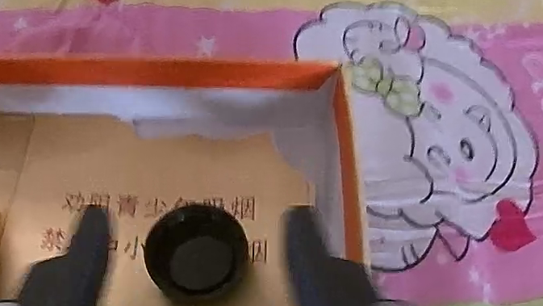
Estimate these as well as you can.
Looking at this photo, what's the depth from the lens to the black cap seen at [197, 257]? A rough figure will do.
Estimated at 0.14 metres.
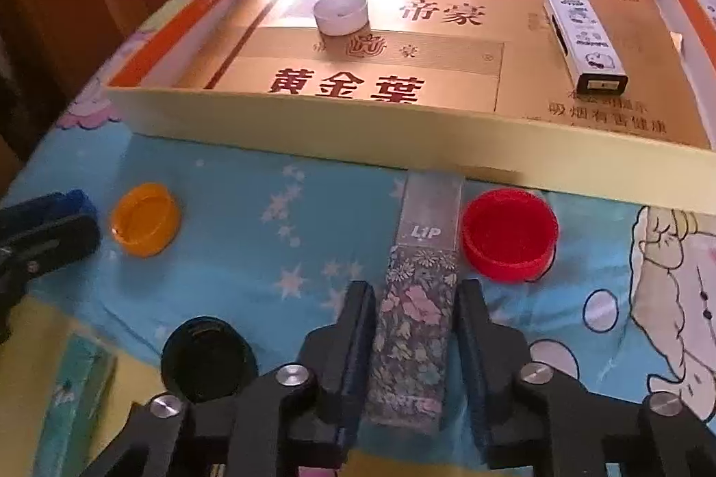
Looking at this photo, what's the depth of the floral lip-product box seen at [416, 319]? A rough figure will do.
Estimated at 0.11 metres.
